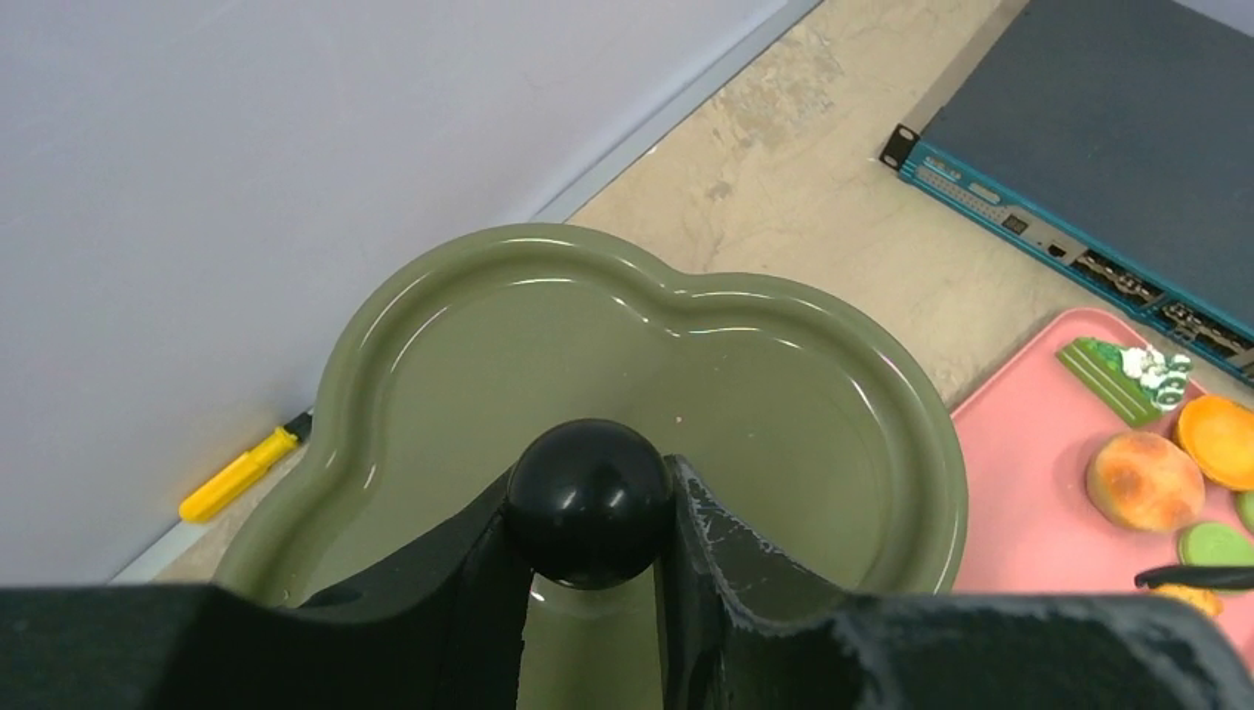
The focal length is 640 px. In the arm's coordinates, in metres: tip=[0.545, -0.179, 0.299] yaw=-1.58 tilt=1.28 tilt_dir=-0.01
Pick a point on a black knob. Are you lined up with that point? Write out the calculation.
Black knob: pixel (589, 499)
Where the gripper would land if lowered vertically: (603, 468)
Offset right in the picture: about 0.000 m
Offset up in the picture: about -0.017 m
Picture right, in the arm's axes = (cos(yaw), sin(yaw)) = (cos(-1.58), sin(-1.58)) = (-0.009, -1.000)
Picture up, in the arm's axes = (-sin(yaw), cos(yaw)) = (1.000, -0.009)
Move = offset right * picture right + offset up * picture up = 0.000 * (-0.009, -1.000) + (-0.017) * (1.000, -0.009) = (-0.017, 0.000) m
New position = tip + move = (0.545, -0.179) + (-0.017, 0.000) = (0.528, -0.179) m
Distance to move = sqrt((-0.017)^2 + 0.000^2) = 0.017 m
Lined up (within 0.02 m)? 0.017 < 0.02, so yes
